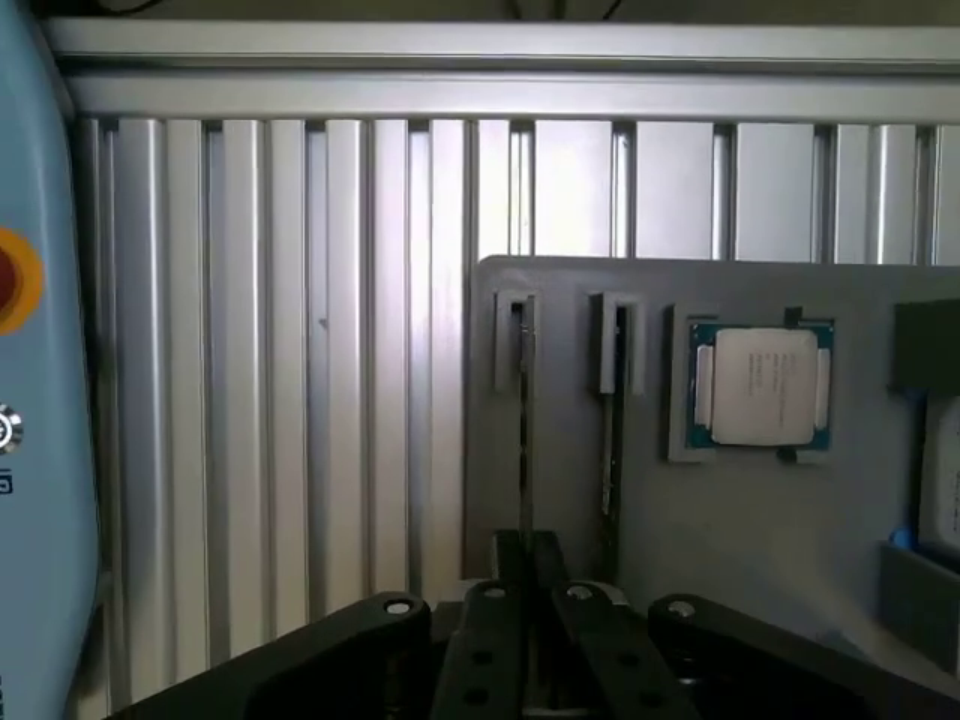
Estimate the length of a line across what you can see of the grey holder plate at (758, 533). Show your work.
Real size ~ 17.1 cm
Edge pixels: (469, 441), (911, 458)
Size in the image = sqrt((911 - 469)**2 + (458 - 441)**2) = 442 px
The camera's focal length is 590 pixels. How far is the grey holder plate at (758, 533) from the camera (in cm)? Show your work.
Depth = focal length * real size / size in the image = 590 * 17.1 / 442 = 22.8 cm
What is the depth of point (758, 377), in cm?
21.1
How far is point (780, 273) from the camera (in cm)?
22.4
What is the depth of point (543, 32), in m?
0.226
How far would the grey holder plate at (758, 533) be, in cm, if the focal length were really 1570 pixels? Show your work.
Depth = focal length * real size / size in the image = 1570 * 17.1 / 442 = 60.7 cm
